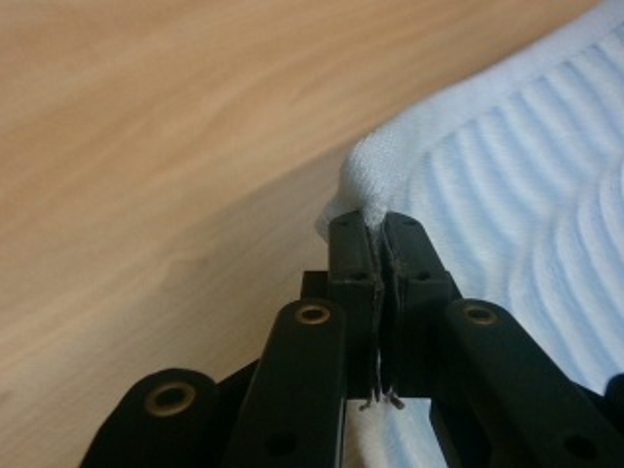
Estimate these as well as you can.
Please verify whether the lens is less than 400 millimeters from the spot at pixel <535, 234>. yes
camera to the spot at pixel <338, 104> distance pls about 240 millimeters
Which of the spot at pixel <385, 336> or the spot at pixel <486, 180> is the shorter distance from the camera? the spot at pixel <385, 336>
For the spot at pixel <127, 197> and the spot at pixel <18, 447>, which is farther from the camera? the spot at pixel <127, 197>
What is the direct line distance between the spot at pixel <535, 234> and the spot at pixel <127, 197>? about 204 millimeters
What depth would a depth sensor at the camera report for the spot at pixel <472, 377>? about 62 millimeters
